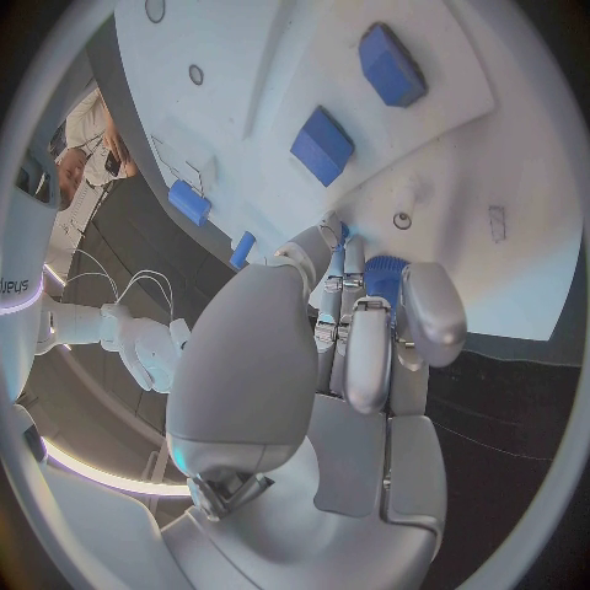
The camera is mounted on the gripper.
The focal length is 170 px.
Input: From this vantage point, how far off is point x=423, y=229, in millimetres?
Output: 80 mm
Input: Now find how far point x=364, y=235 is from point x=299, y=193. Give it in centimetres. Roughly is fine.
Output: 5 cm
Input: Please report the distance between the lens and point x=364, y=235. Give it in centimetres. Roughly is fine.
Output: 12 cm
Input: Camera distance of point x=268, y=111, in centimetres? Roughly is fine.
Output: 7 cm
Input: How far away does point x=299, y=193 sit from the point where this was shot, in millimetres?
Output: 110 mm
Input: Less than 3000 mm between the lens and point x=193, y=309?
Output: yep
